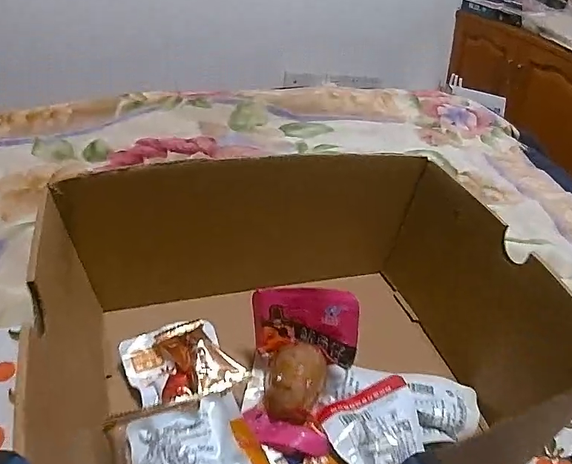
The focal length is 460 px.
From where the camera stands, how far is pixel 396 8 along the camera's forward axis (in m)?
1.677

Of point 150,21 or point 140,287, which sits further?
point 150,21

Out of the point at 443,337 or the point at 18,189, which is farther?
the point at 18,189

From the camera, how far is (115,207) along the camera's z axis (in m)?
0.305

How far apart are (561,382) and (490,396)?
6.7cm

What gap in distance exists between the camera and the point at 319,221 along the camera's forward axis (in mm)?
377

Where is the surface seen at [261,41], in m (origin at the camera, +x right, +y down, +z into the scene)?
(-0.068, -0.717, 1.604)

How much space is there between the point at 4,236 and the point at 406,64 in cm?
177.2

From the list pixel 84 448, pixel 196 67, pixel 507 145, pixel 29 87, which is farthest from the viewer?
pixel 196 67

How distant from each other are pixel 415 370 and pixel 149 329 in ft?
0.698

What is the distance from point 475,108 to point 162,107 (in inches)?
28.25

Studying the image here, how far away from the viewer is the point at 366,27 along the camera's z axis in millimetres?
1697

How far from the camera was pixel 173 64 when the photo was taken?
1.540m

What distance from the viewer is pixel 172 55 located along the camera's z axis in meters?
1.519

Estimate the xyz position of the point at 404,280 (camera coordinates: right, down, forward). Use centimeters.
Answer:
(10.7, 4.0, 40.1)

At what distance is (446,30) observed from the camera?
5.876ft

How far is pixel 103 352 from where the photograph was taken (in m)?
0.307

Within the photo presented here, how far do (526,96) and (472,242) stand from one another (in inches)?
59.01

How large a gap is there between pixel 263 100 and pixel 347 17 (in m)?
1.039

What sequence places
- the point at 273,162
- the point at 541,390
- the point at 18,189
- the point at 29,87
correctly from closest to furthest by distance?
the point at 541,390
the point at 273,162
the point at 18,189
the point at 29,87

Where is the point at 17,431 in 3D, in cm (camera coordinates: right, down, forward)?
(-9.5, 6.8, 13.0)

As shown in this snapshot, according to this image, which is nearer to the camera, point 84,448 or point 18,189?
point 84,448

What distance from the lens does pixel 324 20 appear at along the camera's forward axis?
163.1cm
